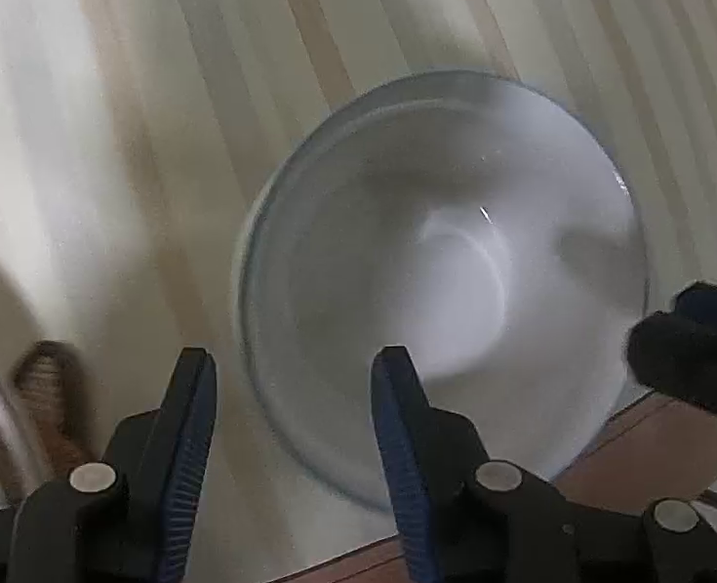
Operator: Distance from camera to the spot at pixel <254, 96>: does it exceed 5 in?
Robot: Yep.
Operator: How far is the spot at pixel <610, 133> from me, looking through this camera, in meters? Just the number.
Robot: 0.294
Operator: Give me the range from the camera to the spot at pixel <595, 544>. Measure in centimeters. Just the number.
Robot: 7.2
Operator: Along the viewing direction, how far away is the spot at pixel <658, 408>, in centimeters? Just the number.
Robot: 30.1
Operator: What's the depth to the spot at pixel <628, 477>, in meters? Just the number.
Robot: 0.296
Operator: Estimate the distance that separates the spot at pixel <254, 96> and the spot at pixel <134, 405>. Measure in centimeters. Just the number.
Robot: 14.1
